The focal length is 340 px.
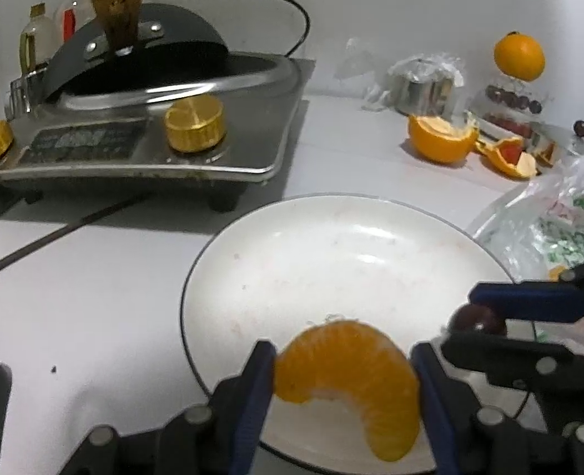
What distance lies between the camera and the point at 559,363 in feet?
0.265

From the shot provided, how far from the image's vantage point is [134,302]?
0.192 metres

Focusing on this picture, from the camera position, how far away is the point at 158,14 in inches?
13.36

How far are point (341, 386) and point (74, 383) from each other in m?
0.145

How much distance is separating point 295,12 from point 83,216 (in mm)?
510

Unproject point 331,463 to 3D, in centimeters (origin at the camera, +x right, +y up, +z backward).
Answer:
(1.1, -7.7, -9.7)

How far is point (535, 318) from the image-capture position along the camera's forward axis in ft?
0.385

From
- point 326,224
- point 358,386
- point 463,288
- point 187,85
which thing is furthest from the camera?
point 187,85

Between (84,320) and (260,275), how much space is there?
0.117 metres

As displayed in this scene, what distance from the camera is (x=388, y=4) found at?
0.512 metres

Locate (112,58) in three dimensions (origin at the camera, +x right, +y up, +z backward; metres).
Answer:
(-0.206, 0.200, -0.303)

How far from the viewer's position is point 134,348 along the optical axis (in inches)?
6.54

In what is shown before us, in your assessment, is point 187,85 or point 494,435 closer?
point 494,435

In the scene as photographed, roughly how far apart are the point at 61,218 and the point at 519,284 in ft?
1.123

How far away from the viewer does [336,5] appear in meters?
0.522

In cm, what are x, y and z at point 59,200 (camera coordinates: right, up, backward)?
(-23.5, 4.2, -28.1)

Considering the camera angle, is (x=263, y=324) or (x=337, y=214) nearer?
(x=263, y=324)

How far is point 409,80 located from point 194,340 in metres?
0.538

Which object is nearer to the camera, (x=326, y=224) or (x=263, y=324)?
(x=263, y=324)

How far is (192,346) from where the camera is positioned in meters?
0.131

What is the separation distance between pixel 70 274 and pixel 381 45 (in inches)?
24.44

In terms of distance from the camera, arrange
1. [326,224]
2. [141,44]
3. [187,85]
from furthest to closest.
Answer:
[141,44], [187,85], [326,224]

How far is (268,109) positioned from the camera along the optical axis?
0.810ft
